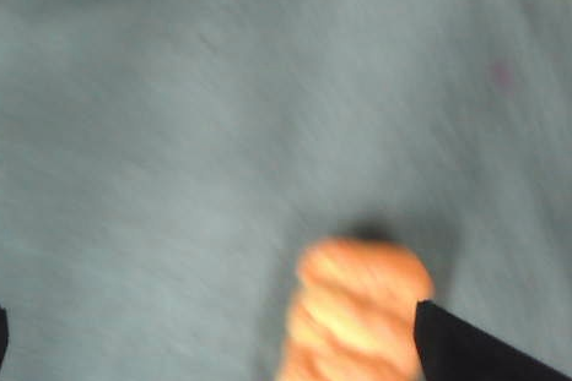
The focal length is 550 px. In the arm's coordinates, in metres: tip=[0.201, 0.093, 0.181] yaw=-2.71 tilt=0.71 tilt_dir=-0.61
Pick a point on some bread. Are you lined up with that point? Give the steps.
Bread: at (354, 355)
Where the gripper would land if it went straight down: (329, 320)
Gap right in the image ≈ 0.010 m
Gap up in the image ≈ -0.014 m
Image right, in the arm's axes = (cos(yaw), sin(yaw)) = (cos(-2.71), sin(-2.71)) = (-0.908, -0.418)
Image up, in the arm's axes = (-sin(yaw), cos(yaw)) = (0.418, -0.908)
Move = gap right · image right + gap up · image up = 0.010 · (-0.908, -0.418) + (-0.014) · (0.418, -0.908) = (-0.015, 0.009) m
Target = tip + move = (0.201, 0.093) + (-0.015, 0.009) = (0.186, 0.102) m
Distance to move = √((-0.015)² + 0.009²) = 0.017 m
Lined up (within 0.02 m)? 0.017 < 0.02, so yes
